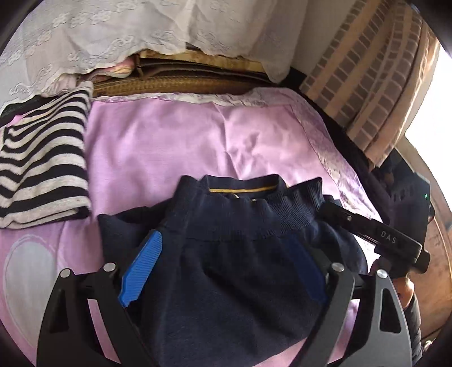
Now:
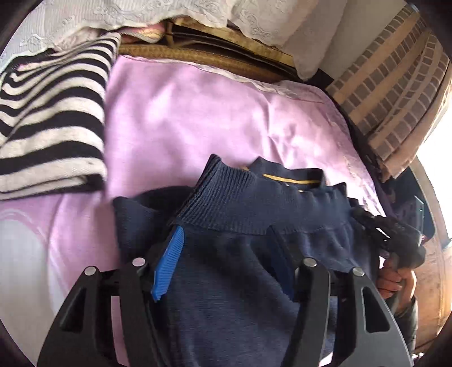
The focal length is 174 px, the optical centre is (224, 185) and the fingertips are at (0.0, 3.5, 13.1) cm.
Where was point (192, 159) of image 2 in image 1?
[153, 186]
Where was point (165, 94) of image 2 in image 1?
[131, 133]
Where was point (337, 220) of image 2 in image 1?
[299, 223]
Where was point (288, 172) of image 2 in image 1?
[240, 183]
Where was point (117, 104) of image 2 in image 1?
[94, 149]
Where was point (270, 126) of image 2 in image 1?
[227, 142]
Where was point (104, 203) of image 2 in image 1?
[92, 224]
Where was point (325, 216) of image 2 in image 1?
[285, 220]
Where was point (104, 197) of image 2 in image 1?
[92, 220]
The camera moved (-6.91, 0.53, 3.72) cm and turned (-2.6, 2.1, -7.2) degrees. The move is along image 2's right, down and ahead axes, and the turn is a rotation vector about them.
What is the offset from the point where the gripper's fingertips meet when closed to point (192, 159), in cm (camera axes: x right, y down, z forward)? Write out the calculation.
In image 1: (153, 186)
Lens distortion: too large to triangulate
Depth ≈ 17.6 cm
Right of the camera = (x − centre x) × depth ÷ focal length = (192 − 224) × 17.6 ÷ 174 = -3.2 cm
Down from the camera = (y − centre y) × depth ÷ focal length = (159 − 185) × 17.6 ÷ 174 = -2.6 cm
From the fingertips = (right, down, depth) − fingertips = (-3.2, -2.6, 17.6) − (0.0, 3.5, 13.1) = (-3.2, -6.1, 4.5) cm
If I closed now, would that point be between the fingertips? no
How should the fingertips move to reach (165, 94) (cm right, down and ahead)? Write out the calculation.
In image 1: (131, 133)
Lens distortion: too large to triangulate
Depth ≈ 19.2 cm
Right of the camera ≈ -7.5 cm
Down from the camera ≈ -11.7 cm
From the fingertips = (right, down, depth) − fingertips = (-7.5, -11.7, 19.2) − (0.0, 3.5, 13.1) = (-7.5, -15.2, 6.1) cm
If I closed now, would that point be between the fingertips? no
